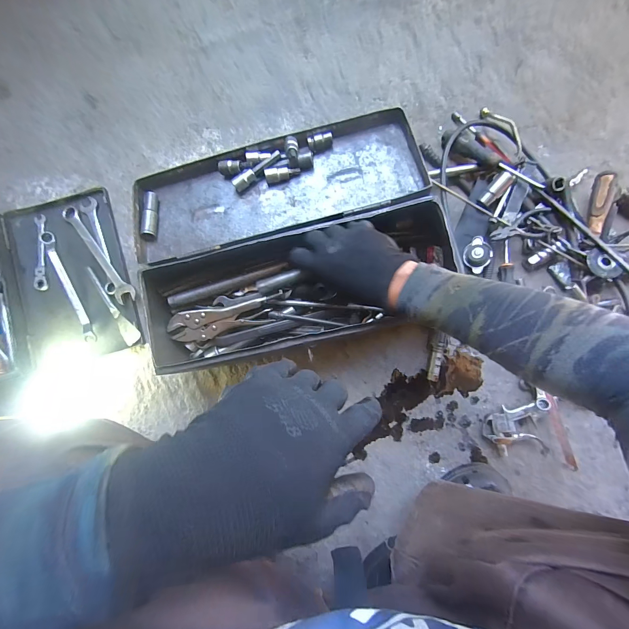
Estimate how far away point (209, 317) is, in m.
0.488
